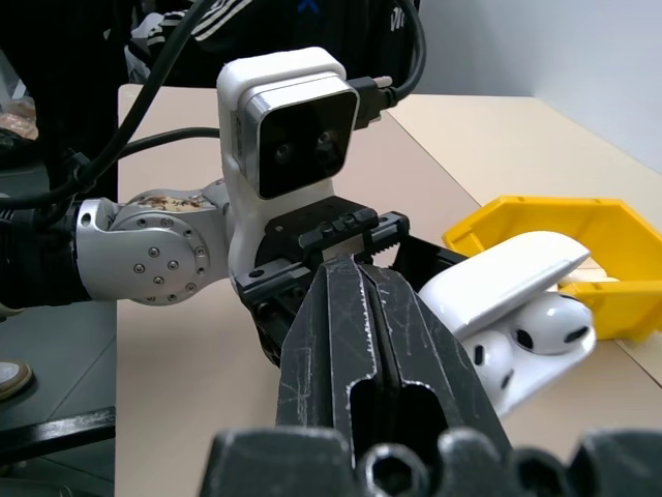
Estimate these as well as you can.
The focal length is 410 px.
[request] So how far away from us is point <171, 432> in this picture, in cm? Reply in plain English.
[reply] From the lens, point <171, 432> is about 24.0 centimeters away.
[request] Which is further into the scene, point <427, 368> or point <292, 259>? Reply in plain English.
[reply] In terms of distance to the camera, between point <427, 368> and point <292, 259> the larger belongs to point <292, 259>.
[request] Report the depth value at point <618, 380>. Use cm. Reply in plain English.
[reply] Point <618, 380> appears at a camera distance of 32.0 centimeters.
[request] Tell me the distance between the camera and point <151, 263>. Use cm. Reply in plain English.
[reply] Looking through the camera, point <151, 263> is about 22.0 centimeters away.
[request] From point <151, 263>, how far is point <171, 432>, in cm? Reply in plain English.
[reply] Point <151, 263> and point <171, 432> sit about 10.2 centimeters from each other.
[request] Which one is deeper in the image, point <561, 367> or point <400, 333>? Reply in plain English.
[reply] Of point <400, 333> and point <561, 367>, the one farther from the camera is point <561, 367>.
